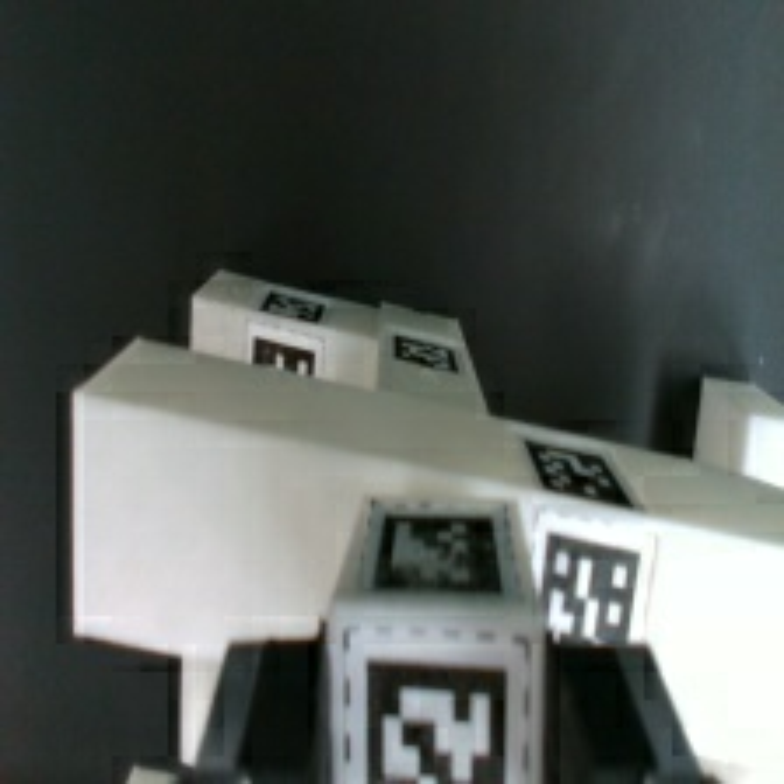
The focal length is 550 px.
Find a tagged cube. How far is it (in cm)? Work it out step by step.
Pixel: (435, 631)
Edge pixels: (330, 642), (540, 642)
Apparent size = 540 - 330 = 210 px
True size ≈ 2.8 cm
Distance = focal length · true size / apparent size = 550 · 2.8 / 210 = 7.3 cm
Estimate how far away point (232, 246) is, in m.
0.203
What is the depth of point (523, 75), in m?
0.199
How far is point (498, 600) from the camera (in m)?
0.077
